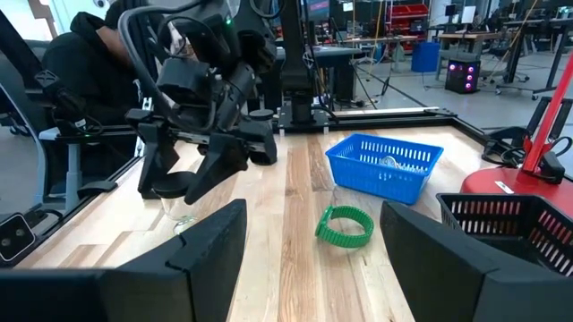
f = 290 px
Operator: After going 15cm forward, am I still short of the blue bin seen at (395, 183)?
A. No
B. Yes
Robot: B
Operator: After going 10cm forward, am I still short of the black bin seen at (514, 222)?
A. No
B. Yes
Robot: B
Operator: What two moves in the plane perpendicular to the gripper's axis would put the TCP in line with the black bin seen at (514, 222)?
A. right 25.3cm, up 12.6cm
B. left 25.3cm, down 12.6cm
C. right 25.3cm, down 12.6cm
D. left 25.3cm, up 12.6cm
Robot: C
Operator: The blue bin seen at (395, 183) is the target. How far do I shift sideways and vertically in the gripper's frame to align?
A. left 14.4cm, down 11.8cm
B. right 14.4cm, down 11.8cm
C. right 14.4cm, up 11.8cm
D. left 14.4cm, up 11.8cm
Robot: B
